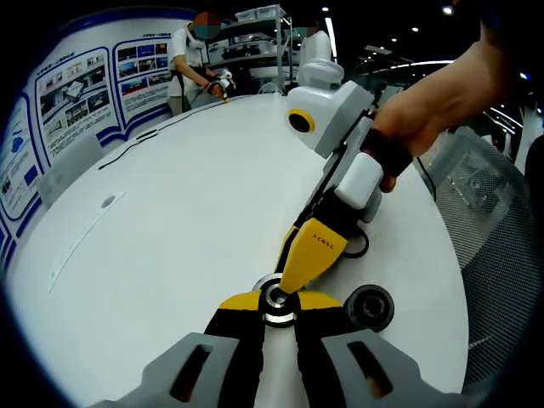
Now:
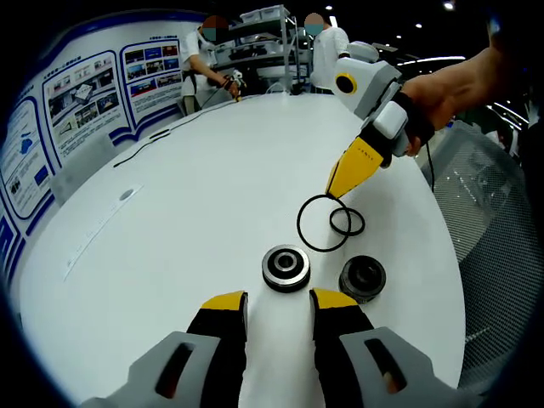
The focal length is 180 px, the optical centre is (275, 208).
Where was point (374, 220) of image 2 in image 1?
[378, 238]
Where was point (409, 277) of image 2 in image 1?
[415, 302]
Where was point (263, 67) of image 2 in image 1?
[256, 67]
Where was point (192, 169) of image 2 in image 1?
[176, 175]
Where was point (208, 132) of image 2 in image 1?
[196, 133]
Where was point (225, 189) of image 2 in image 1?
[211, 200]
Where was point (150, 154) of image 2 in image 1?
[135, 156]
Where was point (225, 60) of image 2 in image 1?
[218, 59]
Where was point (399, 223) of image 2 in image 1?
[404, 241]
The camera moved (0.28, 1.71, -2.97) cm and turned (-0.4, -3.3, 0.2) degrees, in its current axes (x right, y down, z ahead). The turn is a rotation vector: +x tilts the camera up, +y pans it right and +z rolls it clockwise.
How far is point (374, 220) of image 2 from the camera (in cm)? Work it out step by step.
In image 1: (378, 238)
Lens distortion: too large to triangulate
Depth by eye ≈ 20.1 cm
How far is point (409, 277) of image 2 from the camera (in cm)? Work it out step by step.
In image 1: (415, 302)
Lens distortion: too large to triangulate
Depth by eye ≈ 13.7 cm
